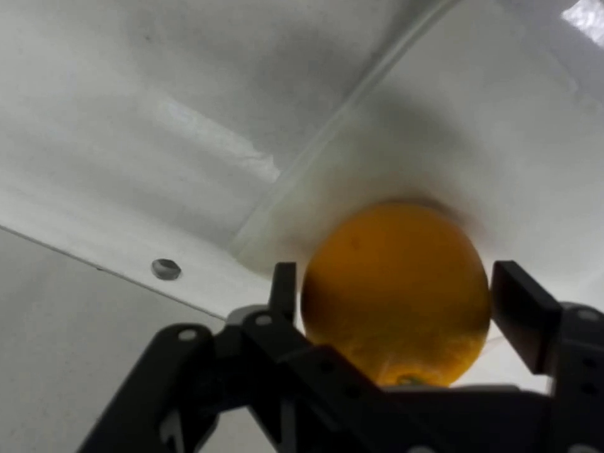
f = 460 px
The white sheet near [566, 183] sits 0.160 metres from the camera.
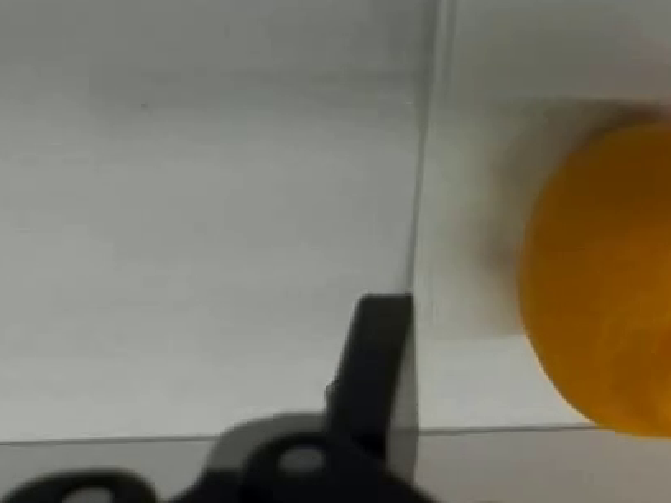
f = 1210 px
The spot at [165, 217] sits 0.279 metres from the camera.
